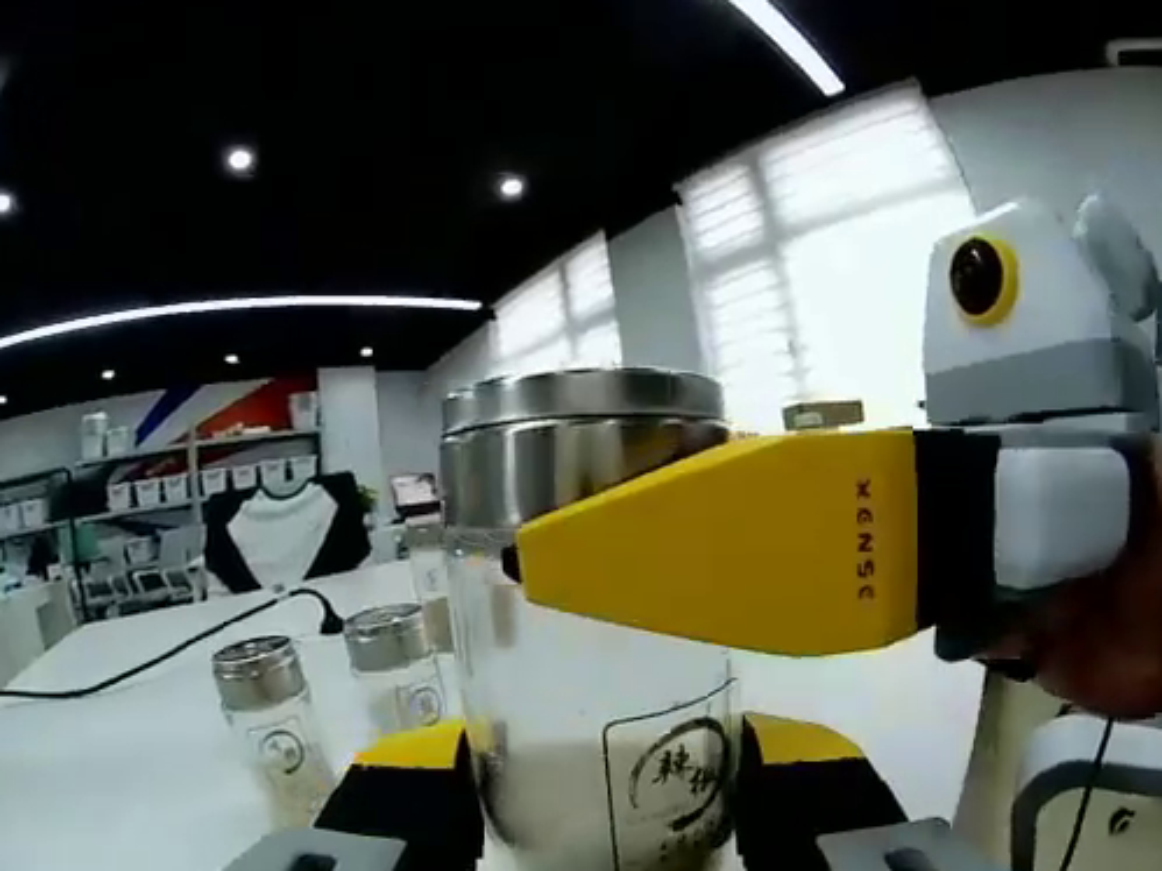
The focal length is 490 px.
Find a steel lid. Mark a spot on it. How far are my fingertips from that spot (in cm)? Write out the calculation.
Where the fingertips would meet: pixel (602, 694), depth ≈ 12.4 cm
Steel lid: pixel (620, 392), depth ≈ 6.7 cm
Forward = object depth - fingertip depth = 6.7 - 12.4 = -5.7 cm
Right of the fingertips ≈ 0.4 cm
Down from the fingertips ≈ -6.6 cm
Total distance = sqrt(forward^2 + right^2 + down^2) = sqrt((-5.7)^2 + 0.4^2 + (-6.6)^2) = 8.7 cm
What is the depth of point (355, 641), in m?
0.203
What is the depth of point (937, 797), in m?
0.135
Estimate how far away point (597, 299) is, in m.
3.296
